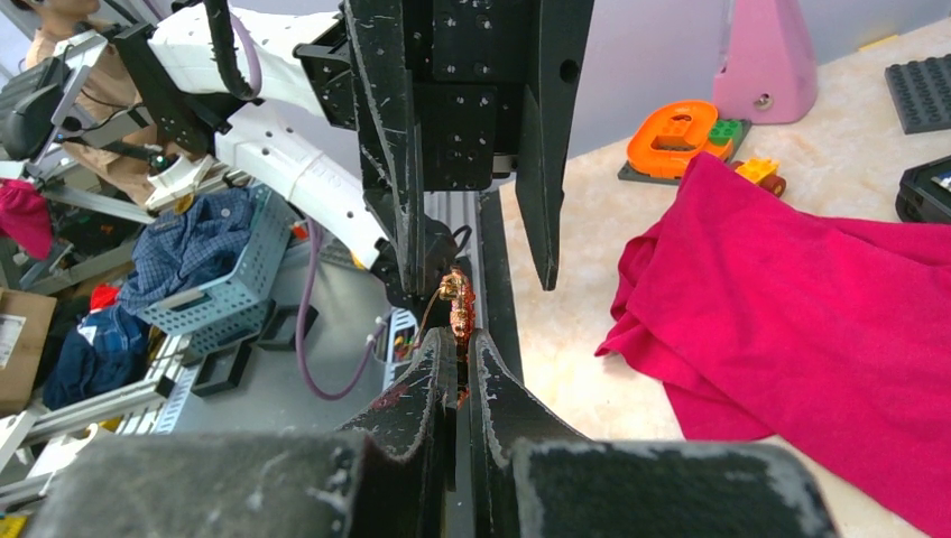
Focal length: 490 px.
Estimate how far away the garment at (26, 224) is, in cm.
235.1
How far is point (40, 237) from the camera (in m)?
2.342
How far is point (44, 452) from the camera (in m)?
0.767
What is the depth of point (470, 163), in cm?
22.0
